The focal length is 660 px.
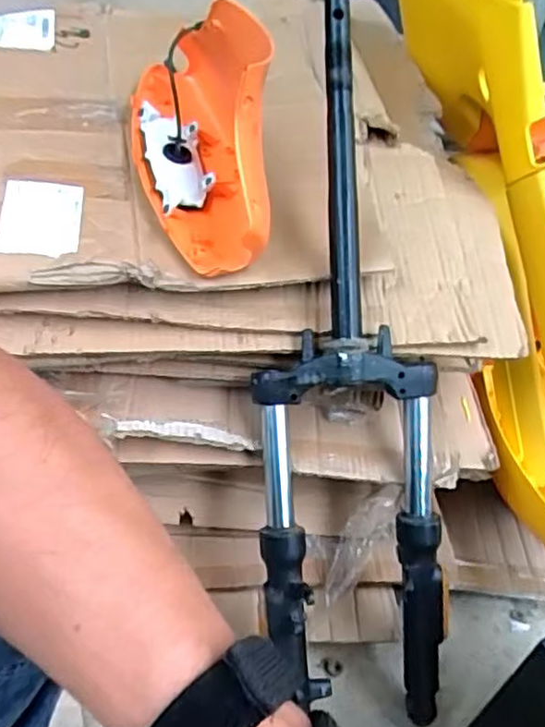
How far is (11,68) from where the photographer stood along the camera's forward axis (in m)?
0.69

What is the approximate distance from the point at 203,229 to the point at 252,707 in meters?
0.49

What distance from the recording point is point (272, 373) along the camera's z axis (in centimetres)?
61.6

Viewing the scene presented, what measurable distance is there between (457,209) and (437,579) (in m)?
0.39

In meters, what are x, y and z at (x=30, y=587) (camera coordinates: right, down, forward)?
(-0.076, 0.071, 0.207)

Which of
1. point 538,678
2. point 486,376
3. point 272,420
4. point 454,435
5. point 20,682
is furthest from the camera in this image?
point 486,376

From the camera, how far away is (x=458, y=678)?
2.372 feet

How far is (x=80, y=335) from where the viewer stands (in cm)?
59.9

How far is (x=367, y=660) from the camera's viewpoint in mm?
727

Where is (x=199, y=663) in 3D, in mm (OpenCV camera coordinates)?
(-22, 90, 198)

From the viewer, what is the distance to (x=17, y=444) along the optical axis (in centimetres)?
22.2

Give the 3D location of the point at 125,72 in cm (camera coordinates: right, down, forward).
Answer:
(-17.9, -35.3, 79.5)

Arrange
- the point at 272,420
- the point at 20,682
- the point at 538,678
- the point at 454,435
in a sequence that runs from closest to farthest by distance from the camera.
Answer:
the point at 20,682 < the point at 538,678 < the point at 272,420 < the point at 454,435

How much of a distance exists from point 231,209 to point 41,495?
47.4 centimetres

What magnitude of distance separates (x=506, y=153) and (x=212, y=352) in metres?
0.42

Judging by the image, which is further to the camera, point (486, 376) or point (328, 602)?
point (486, 376)

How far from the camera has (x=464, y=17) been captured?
80.0 cm

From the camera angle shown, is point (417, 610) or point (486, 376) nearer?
point (417, 610)

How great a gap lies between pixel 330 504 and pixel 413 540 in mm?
127

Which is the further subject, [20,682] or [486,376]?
[486,376]

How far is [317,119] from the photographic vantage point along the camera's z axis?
2.394 feet

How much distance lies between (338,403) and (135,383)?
0.21 meters

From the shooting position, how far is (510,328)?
0.66 metres
